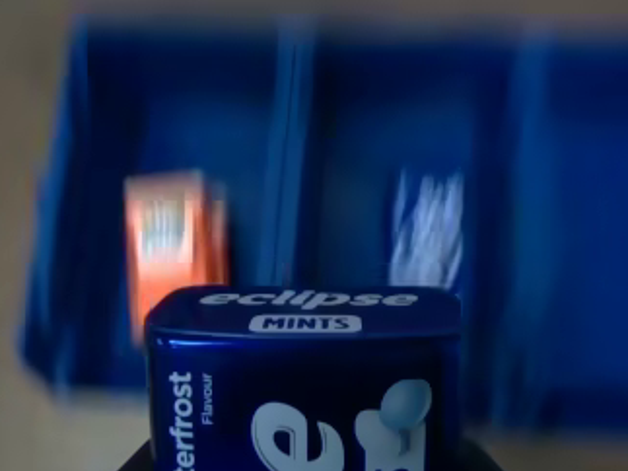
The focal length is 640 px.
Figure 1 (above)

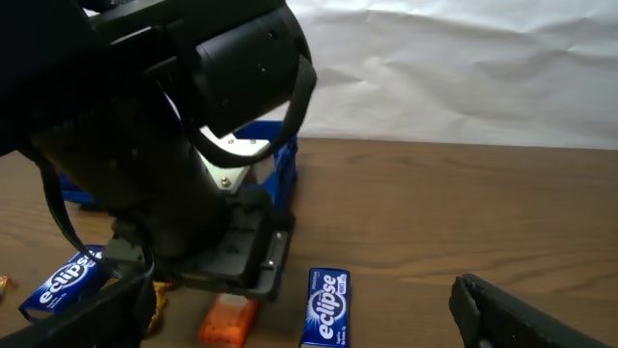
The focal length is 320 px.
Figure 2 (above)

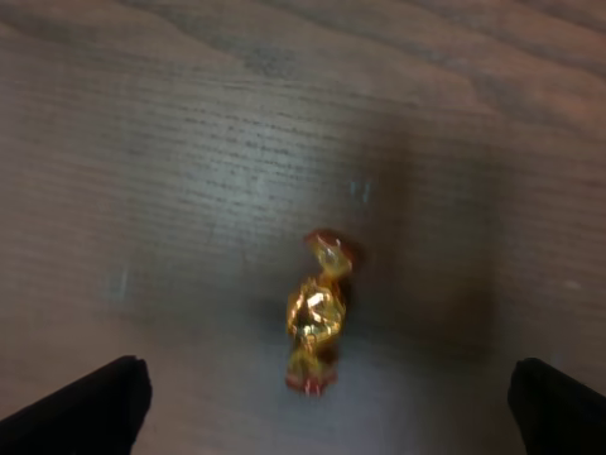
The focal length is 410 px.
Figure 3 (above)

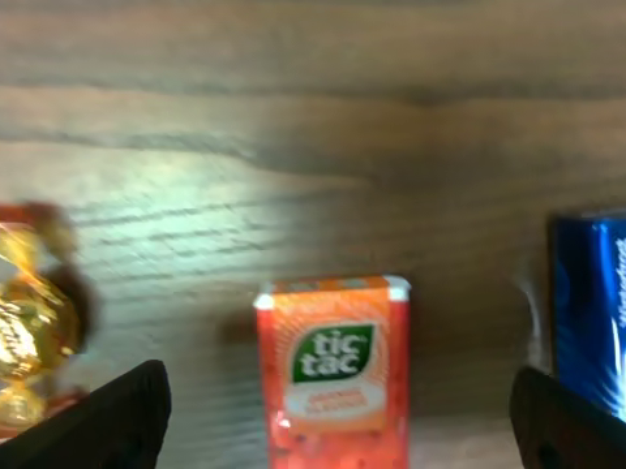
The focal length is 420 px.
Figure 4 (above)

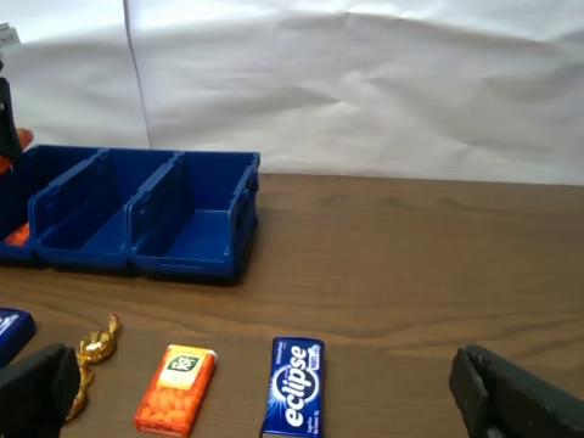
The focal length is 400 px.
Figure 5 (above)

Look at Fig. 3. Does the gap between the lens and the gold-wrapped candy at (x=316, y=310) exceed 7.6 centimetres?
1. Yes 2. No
1.
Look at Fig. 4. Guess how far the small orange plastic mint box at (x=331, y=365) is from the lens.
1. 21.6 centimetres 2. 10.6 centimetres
2.
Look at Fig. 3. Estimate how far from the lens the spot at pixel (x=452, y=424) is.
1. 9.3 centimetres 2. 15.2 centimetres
2.
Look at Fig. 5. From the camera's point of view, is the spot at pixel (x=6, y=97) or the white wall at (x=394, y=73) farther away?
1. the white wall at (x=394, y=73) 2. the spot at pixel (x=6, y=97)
1.
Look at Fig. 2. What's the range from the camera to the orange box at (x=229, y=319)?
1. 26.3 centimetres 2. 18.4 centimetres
1.
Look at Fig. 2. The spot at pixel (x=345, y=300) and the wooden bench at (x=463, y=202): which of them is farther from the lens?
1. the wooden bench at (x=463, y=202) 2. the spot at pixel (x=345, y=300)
1.
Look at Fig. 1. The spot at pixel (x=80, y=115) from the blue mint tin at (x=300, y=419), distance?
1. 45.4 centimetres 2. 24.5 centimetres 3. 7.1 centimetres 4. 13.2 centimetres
2.
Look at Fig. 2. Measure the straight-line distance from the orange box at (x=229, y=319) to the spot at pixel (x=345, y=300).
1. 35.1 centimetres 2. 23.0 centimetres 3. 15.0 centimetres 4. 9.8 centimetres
4.
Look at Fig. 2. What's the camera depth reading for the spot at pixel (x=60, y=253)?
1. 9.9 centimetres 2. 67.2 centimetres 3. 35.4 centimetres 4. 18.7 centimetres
3.
